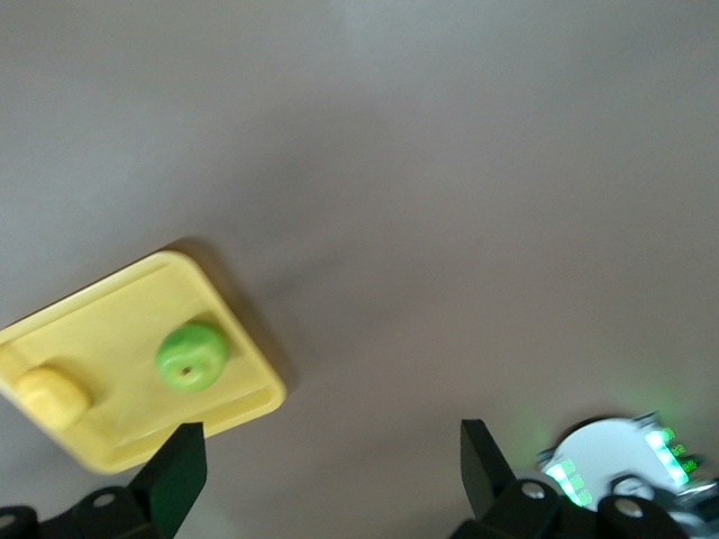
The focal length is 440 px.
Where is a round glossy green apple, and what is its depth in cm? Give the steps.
Position in the image: (193, 354)
Opposite edges: (166, 383), (218, 331)
Apparent span = √((218 - 166)² + (383 - 331)²) = 74 px
True span ≈ 8.4 cm
Distance from the camera = focal length · true span / apparent span = 440 · 8.4 / 74 = 49.9 cm
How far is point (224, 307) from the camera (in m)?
0.52
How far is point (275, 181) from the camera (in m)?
0.49
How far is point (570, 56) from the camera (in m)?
0.44
